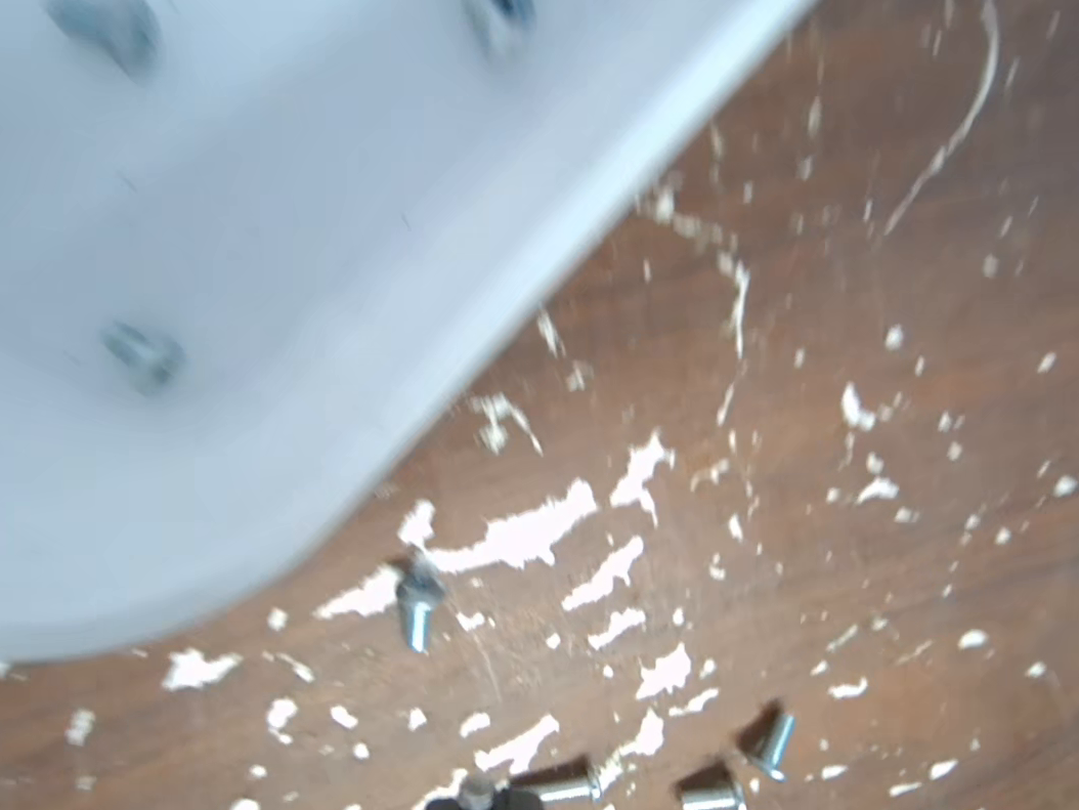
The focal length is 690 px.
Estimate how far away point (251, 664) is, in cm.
15.4
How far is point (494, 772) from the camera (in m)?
0.172
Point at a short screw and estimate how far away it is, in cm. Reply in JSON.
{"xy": [419, 595], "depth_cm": 15.5}
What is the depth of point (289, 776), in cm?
16.1
